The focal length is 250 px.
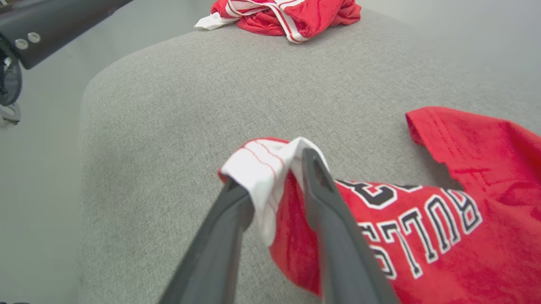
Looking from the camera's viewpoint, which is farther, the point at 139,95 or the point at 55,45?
the point at 139,95

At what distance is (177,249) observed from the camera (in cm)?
17.5

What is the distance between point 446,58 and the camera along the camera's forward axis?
29.8 centimetres

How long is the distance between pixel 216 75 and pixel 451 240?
27.4cm

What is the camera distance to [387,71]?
278mm

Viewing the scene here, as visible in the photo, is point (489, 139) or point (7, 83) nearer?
point (7, 83)

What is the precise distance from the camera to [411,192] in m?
0.125

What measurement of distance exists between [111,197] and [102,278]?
0.215ft

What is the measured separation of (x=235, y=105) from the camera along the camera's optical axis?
0.257m

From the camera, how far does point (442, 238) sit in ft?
0.386

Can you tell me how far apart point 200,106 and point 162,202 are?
10.9 centimetres

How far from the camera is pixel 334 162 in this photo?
0.644 feet

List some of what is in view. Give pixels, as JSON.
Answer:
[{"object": "white hem", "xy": [263, 169]}]

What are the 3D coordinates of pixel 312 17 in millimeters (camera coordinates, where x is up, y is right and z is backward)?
(175, 54, -313)

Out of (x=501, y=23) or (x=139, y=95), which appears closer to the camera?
(x=139, y=95)

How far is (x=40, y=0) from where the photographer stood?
0.117 m

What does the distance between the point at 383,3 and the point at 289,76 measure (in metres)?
0.594

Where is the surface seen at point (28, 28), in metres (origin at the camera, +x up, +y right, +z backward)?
(0.057, -0.112, -0.113)
